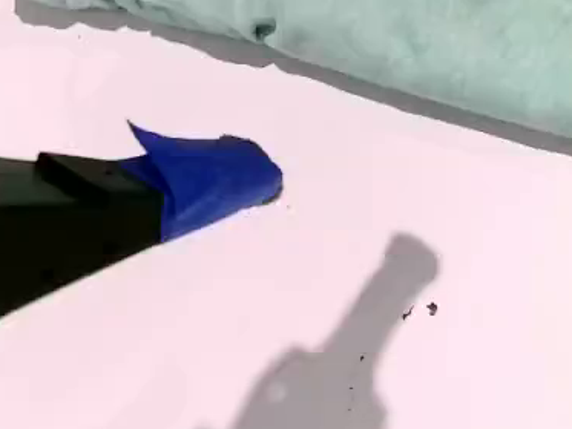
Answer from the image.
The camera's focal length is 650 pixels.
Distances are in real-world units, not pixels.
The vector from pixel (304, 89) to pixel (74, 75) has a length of 3.6 inches.
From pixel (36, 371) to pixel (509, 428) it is 5.7 inches.
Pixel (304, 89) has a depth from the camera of 7.6 inches.
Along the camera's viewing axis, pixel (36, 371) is 8.6 inches out.
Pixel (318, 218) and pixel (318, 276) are 0.7 inches apart.
